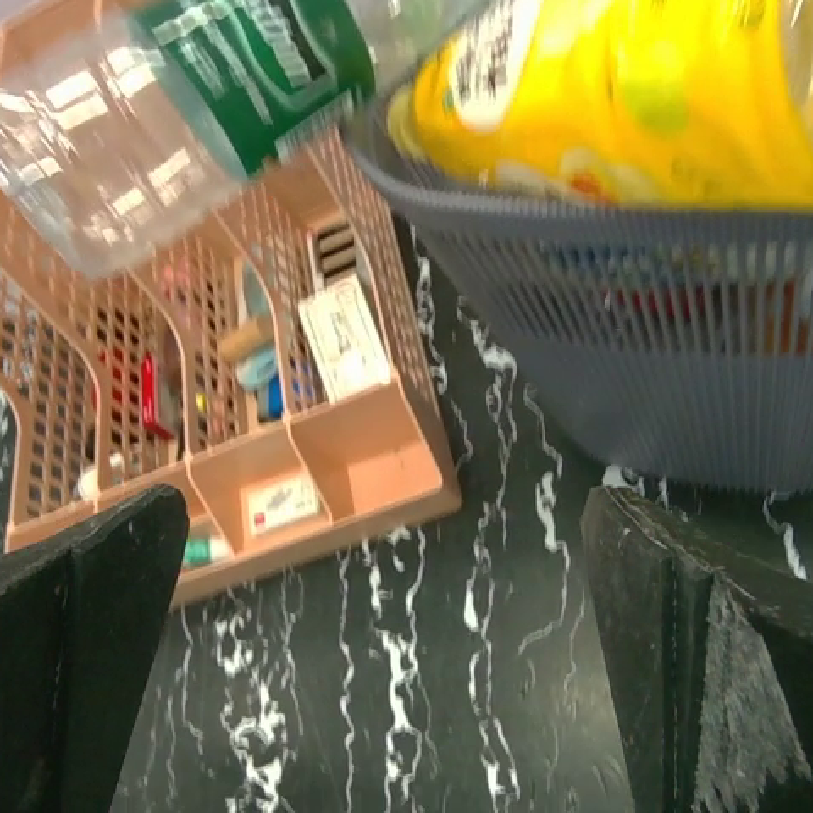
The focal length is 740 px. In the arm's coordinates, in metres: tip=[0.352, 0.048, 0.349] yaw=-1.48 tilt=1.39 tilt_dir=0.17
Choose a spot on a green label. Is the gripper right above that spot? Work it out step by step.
Green label: pixel (270, 60)
Where the gripper would land: (636, 695)
Offset right in the image ≈ -0.036 m
Offset up in the image ≈ 0.148 m
Image right, in the arm's axes = (cos(yaw), sin(yaw)) = (cos(-1.48), sin(-1.48)) = (0.091, -0.996)
Image up, in the arm's axes = (-sin(yaw), cos(yaw)) = (0.996, 0.091)
Move = offset right * image right + offset up * image up = -0.036 * (0.091, -0.996) + 0.148 * (0.996, 0.091) = (0.144, 0.049) m
Goal = tip + move = (0.352, 0.048) + (0.144, 0.049) = (0.496, 0.097) m
Length of the move = sqrt(0.144^2 + 0.049^2) = 0.152 m
Lined up (within 0.02 m)? 0.152 >= 0.02, so no
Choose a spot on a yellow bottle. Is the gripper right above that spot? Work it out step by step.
Yellow bottle: pixel (678, 102)
Where the gripper would land: (636, 695)
Offset right in the image ≈ 0.071 m
Offset up in the image ≈ 0.062 m
Image right, in the arm's axes = (cos(yaw), sin(yaw)) = (cos(-1.48), sin(-1.48)) = (0.091, -0.996)
Image up, in the arm's axes = (-sin(yaw), cos(yaw)) = (0.996, 0.091)
Move = offset right * image right + offset up * image up = 0.071 * (0.091, -0.996) + 0.062 * (0.996, 0.091) = (0.068, -0.065) m
Goal = tip + move = (0.352, 0.048) + (0.068, -0.065) = (0.420, -0.017) m
Length of the move = sqrt(0.068^2 + (-0.065)^2) = 0.094 m
Lined up (within 0.02 m)? 0.094 >= 0.02, so no
